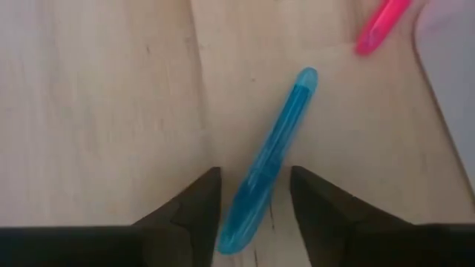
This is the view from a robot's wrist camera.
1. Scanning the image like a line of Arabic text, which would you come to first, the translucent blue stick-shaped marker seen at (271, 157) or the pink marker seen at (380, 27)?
the pink marker
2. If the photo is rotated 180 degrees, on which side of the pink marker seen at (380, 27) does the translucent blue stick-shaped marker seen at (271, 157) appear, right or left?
right
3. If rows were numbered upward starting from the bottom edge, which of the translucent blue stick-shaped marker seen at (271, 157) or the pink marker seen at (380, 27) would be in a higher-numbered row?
the pink marker
